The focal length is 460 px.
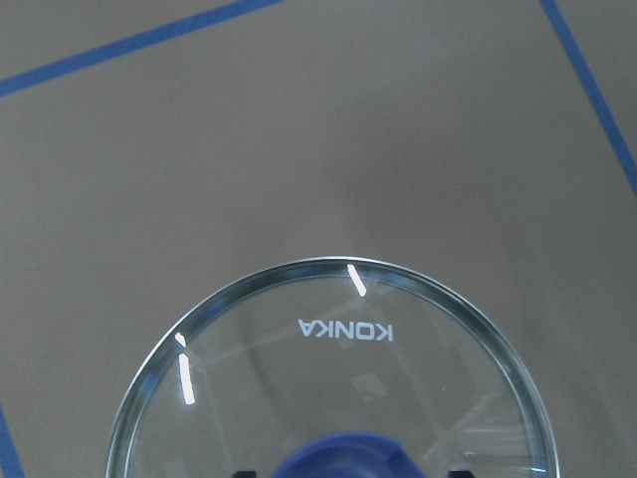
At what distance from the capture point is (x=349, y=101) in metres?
0.289

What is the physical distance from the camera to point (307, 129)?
28.5cm

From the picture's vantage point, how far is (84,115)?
0.907 ft

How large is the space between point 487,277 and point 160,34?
251mm

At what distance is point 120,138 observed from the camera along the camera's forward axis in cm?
27.6

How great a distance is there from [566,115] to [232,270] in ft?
0.769

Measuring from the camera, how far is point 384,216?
11.09 inches

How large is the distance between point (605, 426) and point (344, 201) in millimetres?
207

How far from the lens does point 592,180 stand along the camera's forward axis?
0.963 ft

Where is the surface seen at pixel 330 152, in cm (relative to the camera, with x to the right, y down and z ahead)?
(0.8, -5.4, 28.4)

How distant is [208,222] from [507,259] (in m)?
0.183

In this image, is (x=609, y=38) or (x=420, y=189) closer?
(x=420, y=189)

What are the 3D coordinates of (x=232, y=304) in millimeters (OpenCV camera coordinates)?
(-41, 30, 221)

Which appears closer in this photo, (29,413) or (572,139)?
(29,413)

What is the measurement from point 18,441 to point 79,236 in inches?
4.61

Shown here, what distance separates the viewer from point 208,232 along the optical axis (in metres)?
0.273

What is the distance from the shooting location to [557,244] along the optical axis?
287 mm

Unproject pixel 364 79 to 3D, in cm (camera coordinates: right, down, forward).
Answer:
(2.9, -10.2, 29.2)

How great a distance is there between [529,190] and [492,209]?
1.07 inches

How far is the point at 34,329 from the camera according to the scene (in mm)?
260

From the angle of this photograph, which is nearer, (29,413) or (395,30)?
(29,413)
